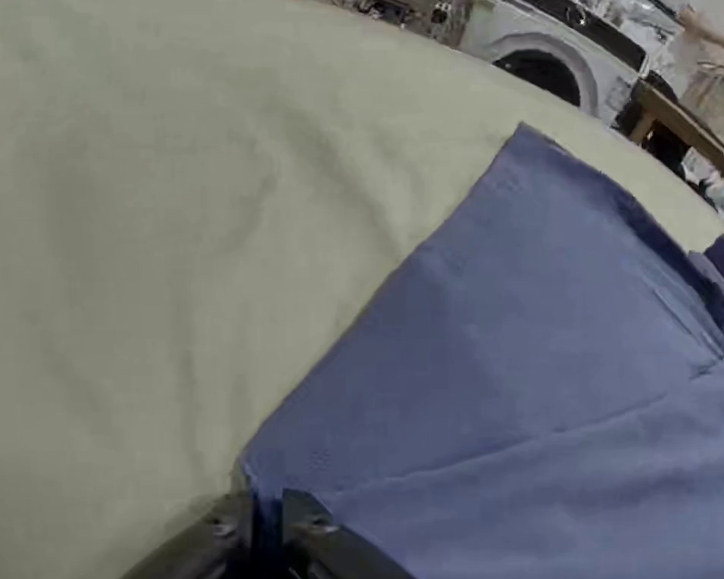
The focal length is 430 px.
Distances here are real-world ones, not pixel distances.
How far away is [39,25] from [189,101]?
0.675 ft

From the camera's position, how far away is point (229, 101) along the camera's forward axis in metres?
0.230

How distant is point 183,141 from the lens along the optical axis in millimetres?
187

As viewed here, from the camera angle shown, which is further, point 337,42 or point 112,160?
point 337,42

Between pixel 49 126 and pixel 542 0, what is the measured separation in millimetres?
1392

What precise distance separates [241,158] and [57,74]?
14.2cm

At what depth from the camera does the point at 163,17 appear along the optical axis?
12.89 inches

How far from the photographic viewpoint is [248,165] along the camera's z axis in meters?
0.191

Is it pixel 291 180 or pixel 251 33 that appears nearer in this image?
pixel 291 180

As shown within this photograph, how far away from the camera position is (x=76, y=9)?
0.970 ft

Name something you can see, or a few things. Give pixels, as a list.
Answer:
- blue shirt (555, 431)

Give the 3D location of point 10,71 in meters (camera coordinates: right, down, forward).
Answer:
(-0.209, -0.144, 0.184)

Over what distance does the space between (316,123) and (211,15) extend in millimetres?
270

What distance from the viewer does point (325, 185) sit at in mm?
202

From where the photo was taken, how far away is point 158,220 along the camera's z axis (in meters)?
0.150

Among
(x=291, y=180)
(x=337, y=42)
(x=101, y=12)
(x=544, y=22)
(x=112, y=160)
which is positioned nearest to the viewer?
(x=112, y=160)

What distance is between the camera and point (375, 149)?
0.247 metres

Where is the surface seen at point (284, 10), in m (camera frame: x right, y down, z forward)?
(-0.087, -0.390, 0.516)
